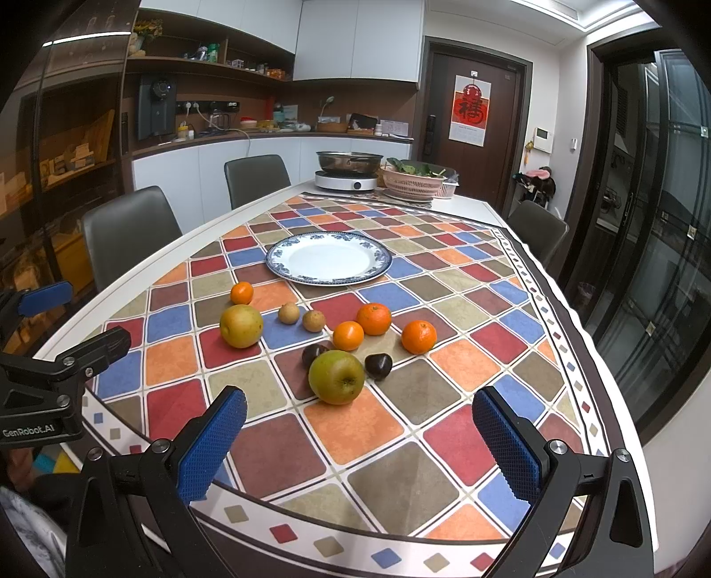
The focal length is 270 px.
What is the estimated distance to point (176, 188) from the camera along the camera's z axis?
37.13 inches

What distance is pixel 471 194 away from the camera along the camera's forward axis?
2.306 metres

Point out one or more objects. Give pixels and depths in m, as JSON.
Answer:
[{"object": "patterned tablecloth", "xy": [400, 445], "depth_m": 0.211}, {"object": "green apple", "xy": [337, 377], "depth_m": 0.221}]

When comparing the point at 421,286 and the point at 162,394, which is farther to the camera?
the point at 421,286

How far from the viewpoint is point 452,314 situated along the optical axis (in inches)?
14.81

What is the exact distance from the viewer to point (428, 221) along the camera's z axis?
29.76 inches

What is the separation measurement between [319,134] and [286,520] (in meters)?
2.345

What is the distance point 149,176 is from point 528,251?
4.531 feet

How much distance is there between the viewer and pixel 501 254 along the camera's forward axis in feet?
1.993

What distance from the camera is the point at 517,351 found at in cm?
32.1

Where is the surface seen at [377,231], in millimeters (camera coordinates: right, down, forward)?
(43, -175, 628)

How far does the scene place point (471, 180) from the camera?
2.231m

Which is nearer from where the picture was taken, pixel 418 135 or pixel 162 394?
pixel 162 394

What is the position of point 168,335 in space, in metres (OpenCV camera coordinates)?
(-0.244, 0.037, 0.288)

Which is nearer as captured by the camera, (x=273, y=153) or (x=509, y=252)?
(x=509, y=252)

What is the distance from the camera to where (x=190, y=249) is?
50.0 cm

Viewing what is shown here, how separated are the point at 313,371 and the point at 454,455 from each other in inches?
5.68

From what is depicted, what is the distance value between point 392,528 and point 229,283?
39.0 cm
